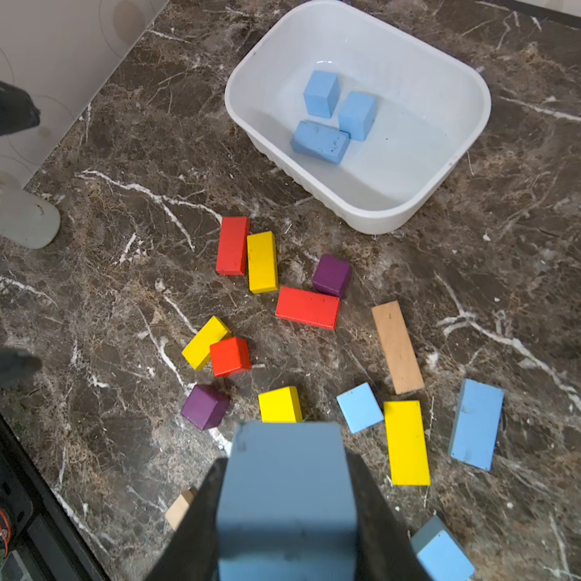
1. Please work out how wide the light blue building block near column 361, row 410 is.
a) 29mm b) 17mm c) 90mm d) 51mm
a)
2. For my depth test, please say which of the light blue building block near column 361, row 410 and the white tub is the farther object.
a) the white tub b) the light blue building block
a)
